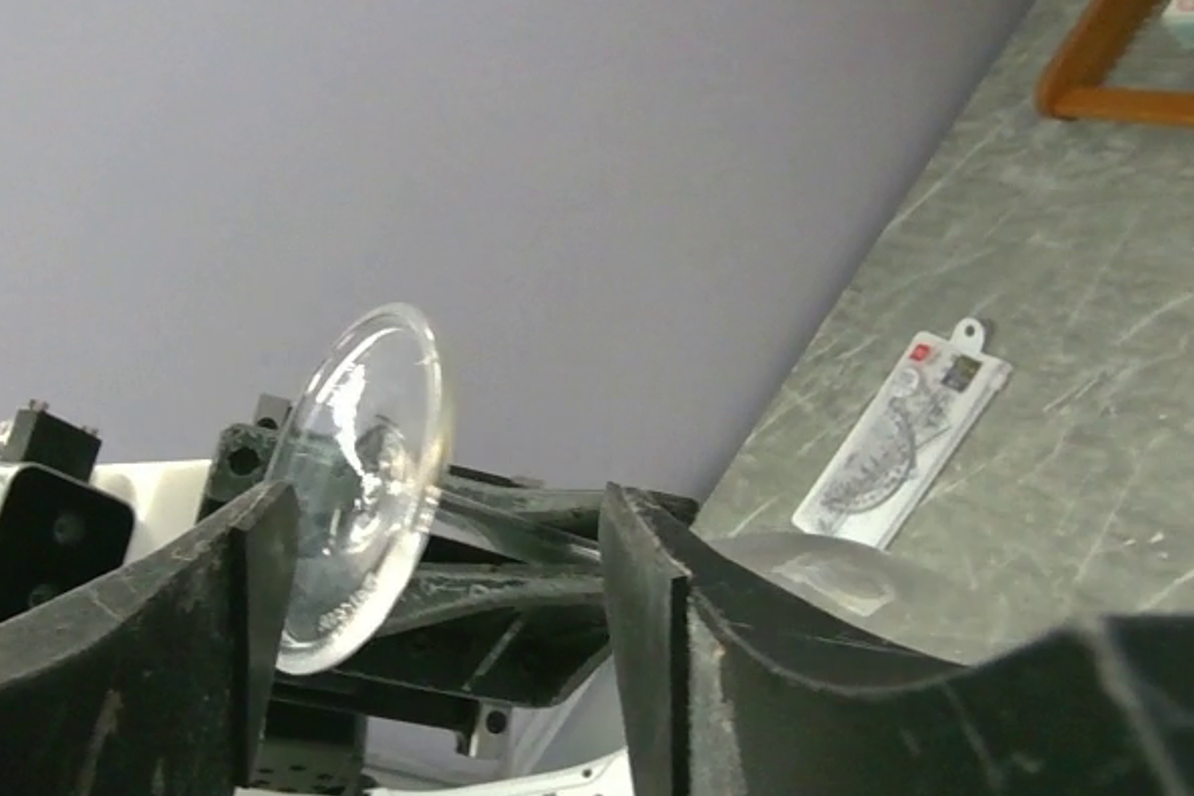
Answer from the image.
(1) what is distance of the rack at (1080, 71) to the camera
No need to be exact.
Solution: 24 inches
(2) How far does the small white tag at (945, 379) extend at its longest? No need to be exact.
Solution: 7 inches
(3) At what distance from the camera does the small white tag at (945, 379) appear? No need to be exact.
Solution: 24 inches
